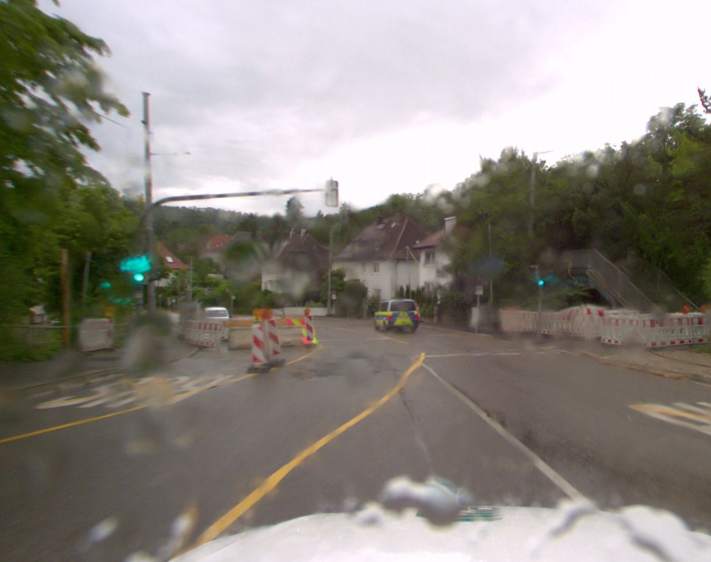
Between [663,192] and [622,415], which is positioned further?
[663,192]

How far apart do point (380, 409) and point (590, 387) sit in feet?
14.6

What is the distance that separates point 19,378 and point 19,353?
3.83 metres

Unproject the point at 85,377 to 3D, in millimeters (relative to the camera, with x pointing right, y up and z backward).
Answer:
(-5578, -2071, -12279)

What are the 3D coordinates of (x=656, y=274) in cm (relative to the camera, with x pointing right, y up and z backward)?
(1412, 37, -2201)

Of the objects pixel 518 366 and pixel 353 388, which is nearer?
pixel 353 388

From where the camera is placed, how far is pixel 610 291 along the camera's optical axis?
21865 millimetres

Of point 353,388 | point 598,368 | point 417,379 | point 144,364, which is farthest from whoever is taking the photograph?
point 144,364

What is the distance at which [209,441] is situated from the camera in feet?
20.9

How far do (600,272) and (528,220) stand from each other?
6.25 meters

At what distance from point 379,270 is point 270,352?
1650 inches

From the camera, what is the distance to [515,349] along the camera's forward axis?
703 inches

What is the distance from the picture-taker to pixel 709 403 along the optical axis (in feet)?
23.9

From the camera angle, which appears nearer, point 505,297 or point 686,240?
point 686,240

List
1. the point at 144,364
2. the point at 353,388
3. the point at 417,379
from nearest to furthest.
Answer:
the point at 353,388, the point at 417,379, the point at 144,364

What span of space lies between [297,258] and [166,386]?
235ft

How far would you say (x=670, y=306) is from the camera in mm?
20736

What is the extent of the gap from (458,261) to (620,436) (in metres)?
25.7

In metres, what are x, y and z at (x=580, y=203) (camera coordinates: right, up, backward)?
(12.56, 4.26, -27.11)

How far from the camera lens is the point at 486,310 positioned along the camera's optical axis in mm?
30307

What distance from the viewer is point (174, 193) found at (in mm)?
18248

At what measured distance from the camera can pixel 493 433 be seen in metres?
6.16

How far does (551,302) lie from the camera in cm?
2519
